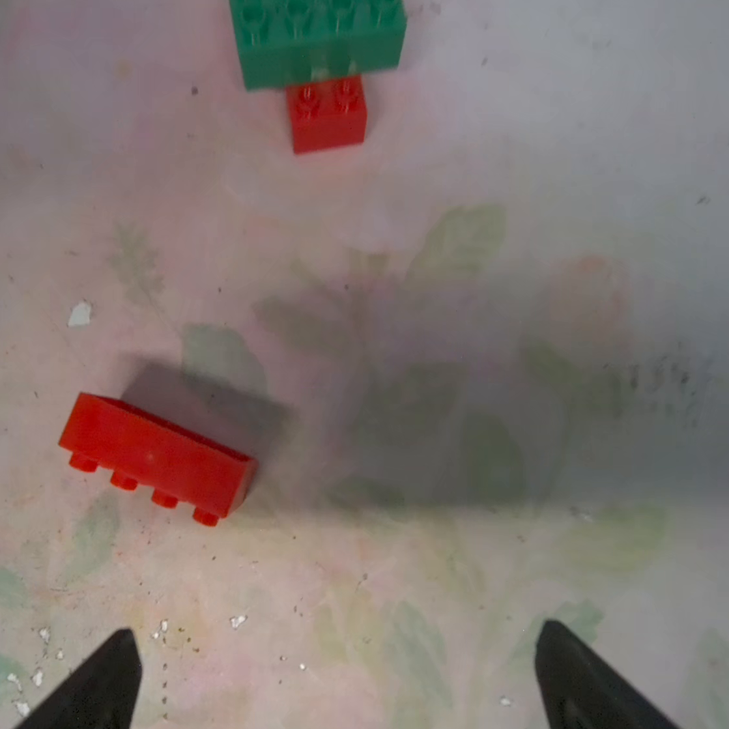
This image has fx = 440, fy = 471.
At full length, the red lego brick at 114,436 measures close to 0.065 metres.
